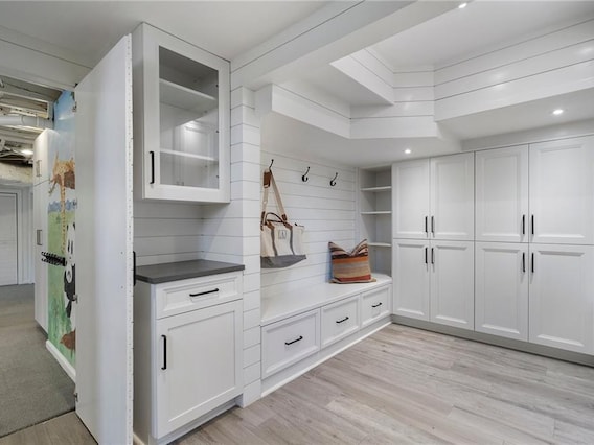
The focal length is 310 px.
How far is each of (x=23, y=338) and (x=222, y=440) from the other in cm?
305

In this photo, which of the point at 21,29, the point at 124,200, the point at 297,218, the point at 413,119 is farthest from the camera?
the point at 297,218

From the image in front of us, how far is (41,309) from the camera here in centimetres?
366

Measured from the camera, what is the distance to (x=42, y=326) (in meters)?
3.66

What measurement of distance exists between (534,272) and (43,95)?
4753mm

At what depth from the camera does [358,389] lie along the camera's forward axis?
2.30 m

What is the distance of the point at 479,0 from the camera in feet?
5.94

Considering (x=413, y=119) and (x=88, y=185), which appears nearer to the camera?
(x=88, y=185)

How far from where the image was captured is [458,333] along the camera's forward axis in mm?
3260

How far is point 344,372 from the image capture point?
2.56 m

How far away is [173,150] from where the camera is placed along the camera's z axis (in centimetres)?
196

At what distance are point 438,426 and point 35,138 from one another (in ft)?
17.4

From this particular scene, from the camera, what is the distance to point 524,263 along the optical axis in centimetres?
284

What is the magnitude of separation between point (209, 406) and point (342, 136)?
227 cm

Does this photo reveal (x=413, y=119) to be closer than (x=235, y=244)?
No

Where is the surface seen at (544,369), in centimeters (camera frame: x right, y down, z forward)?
(212, 126, 254)

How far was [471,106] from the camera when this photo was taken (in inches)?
93.2

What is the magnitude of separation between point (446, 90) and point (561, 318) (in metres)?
2.27

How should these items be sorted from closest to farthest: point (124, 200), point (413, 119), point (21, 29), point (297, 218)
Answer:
point (124, 200)
point (21, 29)
point (413, 119)
point (297, 218)

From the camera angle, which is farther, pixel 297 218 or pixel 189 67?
pixel 297 218

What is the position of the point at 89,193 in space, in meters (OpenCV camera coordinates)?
(-1.19, -0.17, 1.82)

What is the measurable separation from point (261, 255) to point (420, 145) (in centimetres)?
188

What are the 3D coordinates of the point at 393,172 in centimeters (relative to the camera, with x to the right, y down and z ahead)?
(119, -61, 369)
